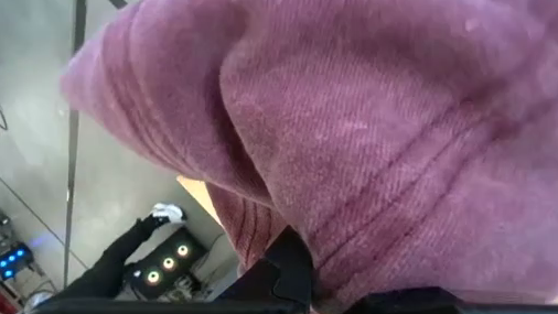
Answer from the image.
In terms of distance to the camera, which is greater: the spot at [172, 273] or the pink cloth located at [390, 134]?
spot at [172, 273]
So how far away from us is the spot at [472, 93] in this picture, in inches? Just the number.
3.7
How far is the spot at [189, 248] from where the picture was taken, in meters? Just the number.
2.080
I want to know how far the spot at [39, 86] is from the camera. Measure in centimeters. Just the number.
238.5
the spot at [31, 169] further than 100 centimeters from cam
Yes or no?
Yes
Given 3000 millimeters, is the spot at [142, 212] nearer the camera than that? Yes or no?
Yes
